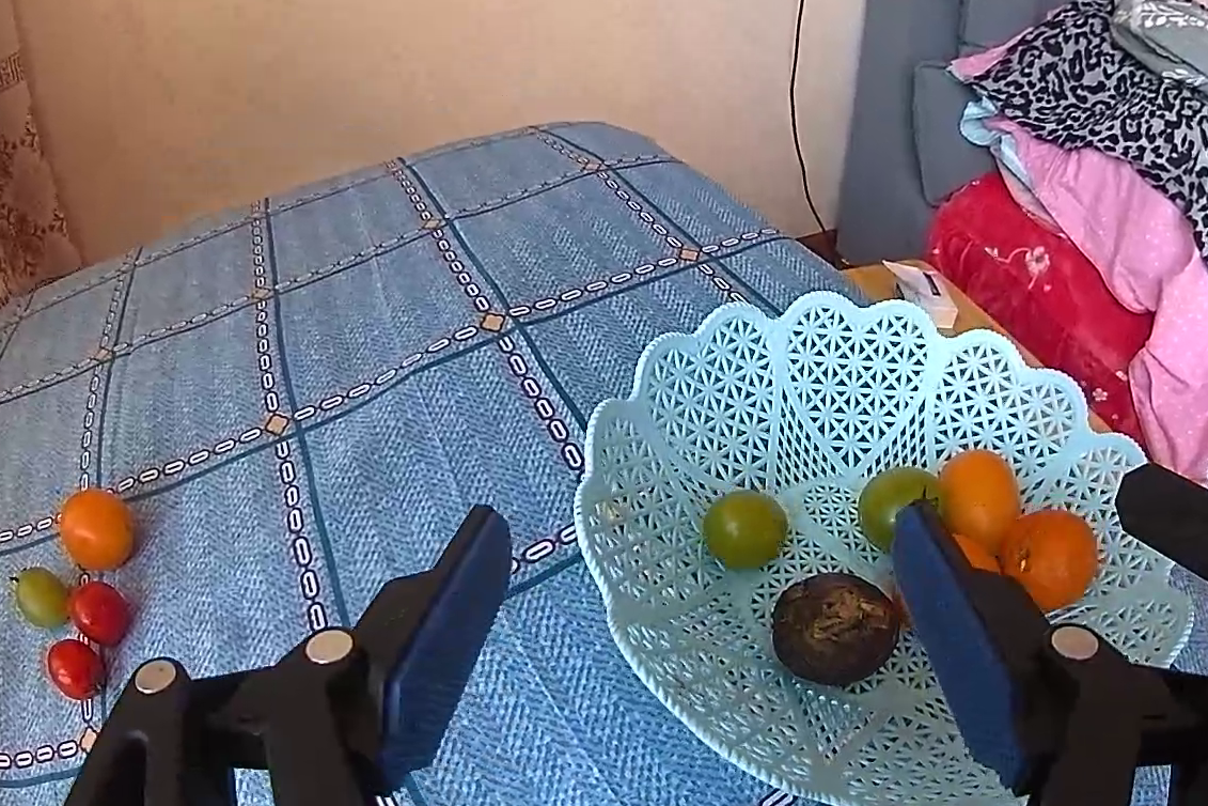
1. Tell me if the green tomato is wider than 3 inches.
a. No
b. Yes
a.
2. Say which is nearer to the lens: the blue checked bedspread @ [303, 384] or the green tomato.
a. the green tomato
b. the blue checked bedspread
a.
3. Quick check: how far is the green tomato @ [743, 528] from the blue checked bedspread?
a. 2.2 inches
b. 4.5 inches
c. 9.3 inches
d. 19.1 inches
c.
